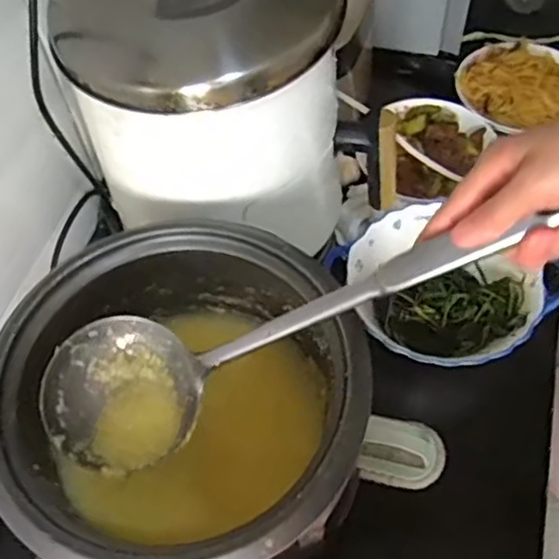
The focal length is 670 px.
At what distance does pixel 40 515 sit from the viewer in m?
0.426

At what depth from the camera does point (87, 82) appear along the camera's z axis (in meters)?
0.496

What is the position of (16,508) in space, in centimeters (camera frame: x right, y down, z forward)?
(-16.8, 14.6, 42.9)

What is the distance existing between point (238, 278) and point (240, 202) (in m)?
0.069

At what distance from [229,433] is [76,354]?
0.219 meters

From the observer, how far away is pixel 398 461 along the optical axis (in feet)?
2.119

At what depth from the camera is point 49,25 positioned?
56.7 cm

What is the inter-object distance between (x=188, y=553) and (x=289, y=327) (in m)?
0.151

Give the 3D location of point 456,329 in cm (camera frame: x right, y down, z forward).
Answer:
(18.6, 5.3, 70.4)

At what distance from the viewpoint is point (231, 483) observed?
655mm

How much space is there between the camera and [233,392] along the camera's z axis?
670 mm

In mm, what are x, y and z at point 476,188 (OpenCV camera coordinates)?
(109, -51, 371)

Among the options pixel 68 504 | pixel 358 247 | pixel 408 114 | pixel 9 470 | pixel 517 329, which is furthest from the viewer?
pixel 408 114

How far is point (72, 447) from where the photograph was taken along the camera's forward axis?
47.5 cm

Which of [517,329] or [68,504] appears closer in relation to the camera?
[68,504]

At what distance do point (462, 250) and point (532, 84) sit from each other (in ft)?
2.159

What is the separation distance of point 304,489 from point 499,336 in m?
0.349

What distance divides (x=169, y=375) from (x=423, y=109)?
0.595 metres

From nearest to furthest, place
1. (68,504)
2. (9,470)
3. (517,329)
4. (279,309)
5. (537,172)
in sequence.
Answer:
(537,172) < (9,470) < (68,504) < (279,309) < (517,329)

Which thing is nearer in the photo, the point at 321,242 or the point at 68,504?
the point at 68,504

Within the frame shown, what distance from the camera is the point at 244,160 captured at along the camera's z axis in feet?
1.992

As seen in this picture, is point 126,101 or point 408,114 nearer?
point 126,101

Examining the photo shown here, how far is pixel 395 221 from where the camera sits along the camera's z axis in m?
0.758
